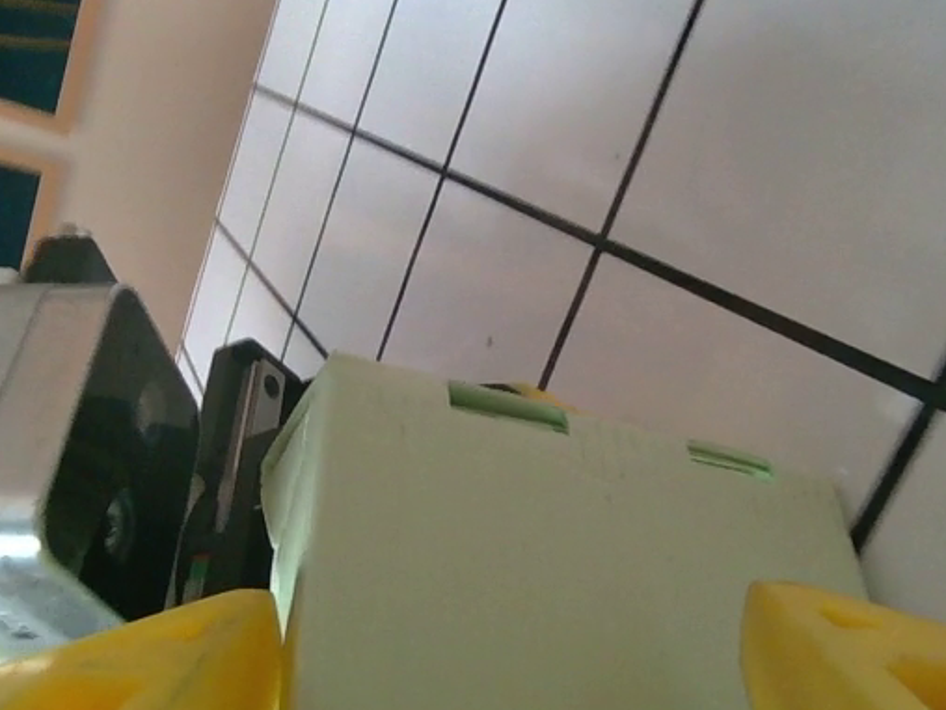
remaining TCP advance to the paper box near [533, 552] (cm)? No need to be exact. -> 1 centimetre.
